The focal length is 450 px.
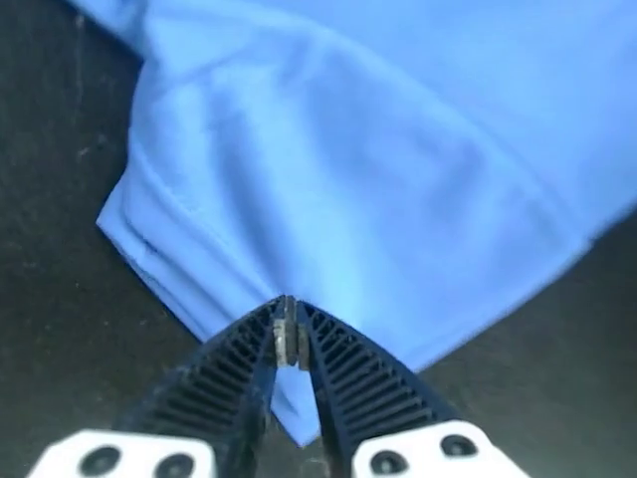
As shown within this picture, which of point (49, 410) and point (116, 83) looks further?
point (49, 410)

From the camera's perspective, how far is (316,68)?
127 mm

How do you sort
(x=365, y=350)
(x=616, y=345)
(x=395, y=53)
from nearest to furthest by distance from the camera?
1. (x=365, y=350)
2. (x=395, y=53)
3. (x=616, y=345)

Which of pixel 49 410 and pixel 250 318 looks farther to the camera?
pixel 49 410

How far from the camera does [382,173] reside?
13.6 cm

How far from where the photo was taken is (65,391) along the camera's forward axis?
0.16 metres

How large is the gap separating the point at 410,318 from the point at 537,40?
9.2 cm

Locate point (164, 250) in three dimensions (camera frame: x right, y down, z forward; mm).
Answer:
(-44, 5, 135)

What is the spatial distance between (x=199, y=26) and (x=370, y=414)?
0.11m

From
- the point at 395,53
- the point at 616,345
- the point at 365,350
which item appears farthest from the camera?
the point at 616,345

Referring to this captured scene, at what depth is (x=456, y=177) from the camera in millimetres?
136

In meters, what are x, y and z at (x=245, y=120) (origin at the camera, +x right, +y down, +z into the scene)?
(-0.020, -0.032, 0.129)

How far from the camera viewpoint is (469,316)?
0.15m

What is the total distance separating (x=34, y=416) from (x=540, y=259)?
0.19m

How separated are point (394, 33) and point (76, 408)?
167 millimetres

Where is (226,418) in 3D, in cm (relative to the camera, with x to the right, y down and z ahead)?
(-1.6, 3.5, 8.6)

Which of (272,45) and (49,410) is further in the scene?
(49,410)

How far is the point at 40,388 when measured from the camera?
0.16 metres

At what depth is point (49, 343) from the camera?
157mm

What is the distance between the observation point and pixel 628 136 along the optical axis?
0.14 m

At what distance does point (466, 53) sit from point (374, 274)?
72 mm

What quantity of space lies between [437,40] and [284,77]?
47 mm

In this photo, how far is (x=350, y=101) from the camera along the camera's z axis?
0.426 feet
